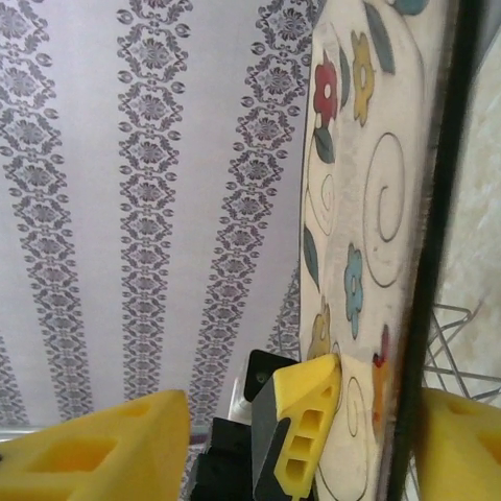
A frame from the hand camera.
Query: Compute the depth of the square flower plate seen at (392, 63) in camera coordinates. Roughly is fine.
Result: 0.11 m
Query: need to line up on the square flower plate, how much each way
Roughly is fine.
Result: 0.03 m to the right and 0.07 m up
